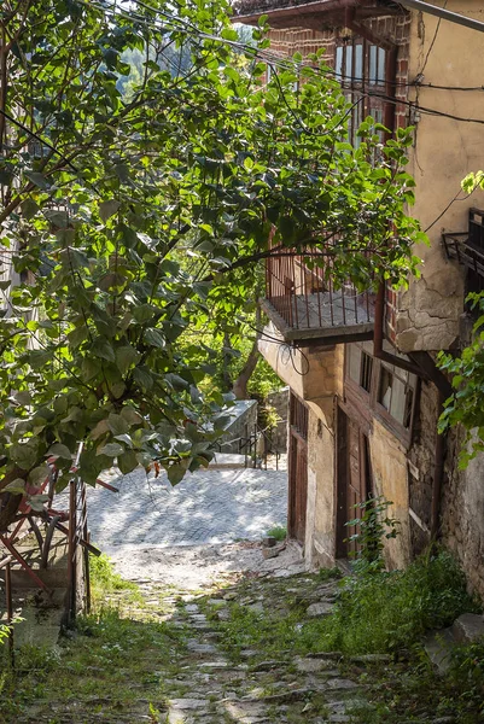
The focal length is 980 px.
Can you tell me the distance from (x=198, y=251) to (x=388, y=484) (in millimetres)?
6524

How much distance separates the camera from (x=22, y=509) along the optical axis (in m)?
9.34

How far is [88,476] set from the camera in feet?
13.2

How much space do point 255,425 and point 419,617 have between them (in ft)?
63.4

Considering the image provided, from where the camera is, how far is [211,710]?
709cm

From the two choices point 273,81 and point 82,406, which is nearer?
point 82,406

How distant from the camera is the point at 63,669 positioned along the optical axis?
26.1 feet

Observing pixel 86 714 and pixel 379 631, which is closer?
pixel 86 714

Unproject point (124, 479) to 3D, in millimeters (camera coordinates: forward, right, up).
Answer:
(22359, -2667, -2681)

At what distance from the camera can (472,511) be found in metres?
8.44

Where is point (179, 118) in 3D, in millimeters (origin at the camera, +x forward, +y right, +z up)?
(6430, -411, 1593)

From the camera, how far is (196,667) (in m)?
8.75

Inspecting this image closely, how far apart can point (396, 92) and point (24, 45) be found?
3559mm

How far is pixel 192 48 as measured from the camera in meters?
6.37

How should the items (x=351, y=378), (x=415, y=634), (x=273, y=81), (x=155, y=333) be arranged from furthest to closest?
(x=351, y=378)
(x=415, y=634)
(x=273, y=81)
(x=155, y=333)

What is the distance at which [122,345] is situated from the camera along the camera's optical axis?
4.39 m

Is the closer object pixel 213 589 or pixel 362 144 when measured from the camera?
pixel 362 144

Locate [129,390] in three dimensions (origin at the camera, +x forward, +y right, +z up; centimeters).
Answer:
(461, -53, -13)

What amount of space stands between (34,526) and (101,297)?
5.95m

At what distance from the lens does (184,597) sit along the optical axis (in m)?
13.1

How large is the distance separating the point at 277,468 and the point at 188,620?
47.1 feet

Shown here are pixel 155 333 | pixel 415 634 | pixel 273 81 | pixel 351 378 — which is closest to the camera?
pixel 155 333

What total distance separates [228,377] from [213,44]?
2.20 meters
